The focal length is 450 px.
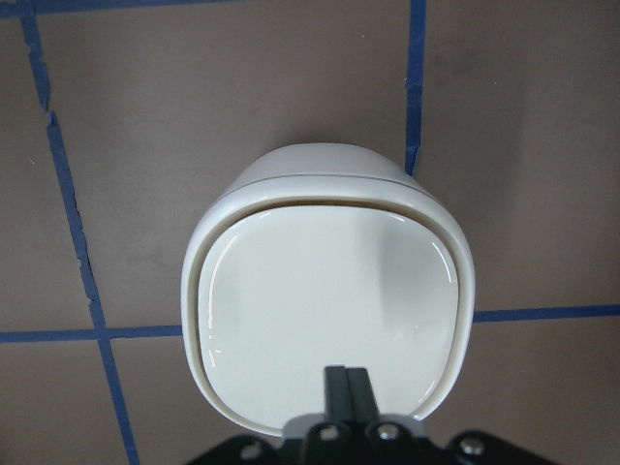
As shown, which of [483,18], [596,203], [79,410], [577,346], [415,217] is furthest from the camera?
[79,410]

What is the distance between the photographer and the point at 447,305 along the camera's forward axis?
0.195 metres

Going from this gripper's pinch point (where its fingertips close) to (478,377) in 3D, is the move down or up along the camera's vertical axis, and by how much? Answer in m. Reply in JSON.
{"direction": "down", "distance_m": 0.062}

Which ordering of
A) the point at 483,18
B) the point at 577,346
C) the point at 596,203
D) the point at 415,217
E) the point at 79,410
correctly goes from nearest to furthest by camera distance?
the point at 415,217 → the point at 483,18 → the point at 596,203 → the point at 577,346 → the point at 79,410

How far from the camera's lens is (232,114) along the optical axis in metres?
0.297

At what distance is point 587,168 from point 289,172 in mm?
230

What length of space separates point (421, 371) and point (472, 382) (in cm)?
19.3

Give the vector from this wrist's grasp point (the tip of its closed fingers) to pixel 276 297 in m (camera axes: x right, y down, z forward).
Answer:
(-0.028, -0.031, 0.034)

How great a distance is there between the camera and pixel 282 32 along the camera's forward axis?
27.9cm

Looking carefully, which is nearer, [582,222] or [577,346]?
[582,222]

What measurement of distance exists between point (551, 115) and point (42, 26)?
1.088ft

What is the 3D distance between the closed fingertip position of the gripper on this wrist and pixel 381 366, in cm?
5.0

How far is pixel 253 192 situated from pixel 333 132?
0.134m

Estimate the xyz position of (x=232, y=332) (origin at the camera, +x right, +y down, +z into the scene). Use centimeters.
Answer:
(-3.7, 4.6, 19.9)

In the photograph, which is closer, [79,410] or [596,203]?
[596,203]

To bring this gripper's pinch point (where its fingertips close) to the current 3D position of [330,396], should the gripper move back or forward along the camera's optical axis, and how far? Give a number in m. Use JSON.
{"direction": "back", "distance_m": 0.024}

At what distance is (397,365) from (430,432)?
226mm

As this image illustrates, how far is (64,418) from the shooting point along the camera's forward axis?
388 mm

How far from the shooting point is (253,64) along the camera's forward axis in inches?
11.25

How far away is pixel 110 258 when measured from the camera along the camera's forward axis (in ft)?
1.097

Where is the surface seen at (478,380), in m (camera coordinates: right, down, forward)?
(0.135, 0.125, 0.371)

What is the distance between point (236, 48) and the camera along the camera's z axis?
282mm

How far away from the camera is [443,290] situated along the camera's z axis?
0.633 feet

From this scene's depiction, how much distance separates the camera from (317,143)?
295 mm

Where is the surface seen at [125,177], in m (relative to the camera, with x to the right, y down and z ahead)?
(-0.133, -0.036, 0.312)

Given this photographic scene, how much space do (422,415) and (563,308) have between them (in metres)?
0.194

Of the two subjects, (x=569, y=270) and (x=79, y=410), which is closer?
(x=569, y=270)
